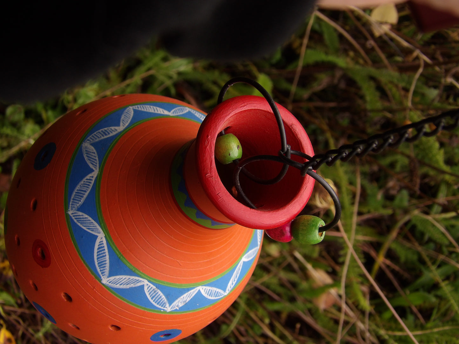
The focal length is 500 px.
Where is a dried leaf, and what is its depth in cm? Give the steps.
Pixel: (384, 18)
Opposite edges: (375, 36), (392, 3)
Size in the image = √((392 − 375)² + (36 − 3)²) = 37 px
Actual size ≈ 3.2 cm
Distance = focal length × actual size ÷ size in the image = 500 × 3.2 ÷ 37 = 43.2 cm
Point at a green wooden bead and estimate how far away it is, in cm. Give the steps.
Pixel: (307, 229)
Opposite edges: (291, 224), (324, 234)
Size in the image = √((324 − 291)² + (234 − 224)²) = 34 px
Actual size ≈ 1.4 cm
Distance = focal length × actual size ÷ size in the image = 500 × 1.4 ÷ 34 = 20.6 cm
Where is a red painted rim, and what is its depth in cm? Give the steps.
Pixel: (211, 174)
Opposite edges: (226, 100), (271, 227)
Size in the image = √((271 − 226)² + (227 − 100)²) = 135 px
Actual size ≈ 5.1 cm
Distance = focal length × actual size ÷ size in the image = 500 × 5.1 ÷ 135 = 18.9 cm
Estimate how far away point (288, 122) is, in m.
0.202
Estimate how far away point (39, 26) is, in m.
0.248
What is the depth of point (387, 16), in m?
0.430
